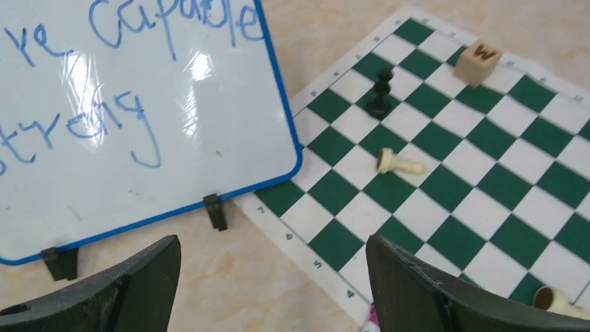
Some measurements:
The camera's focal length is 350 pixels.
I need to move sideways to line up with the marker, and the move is 7 cm to the right.
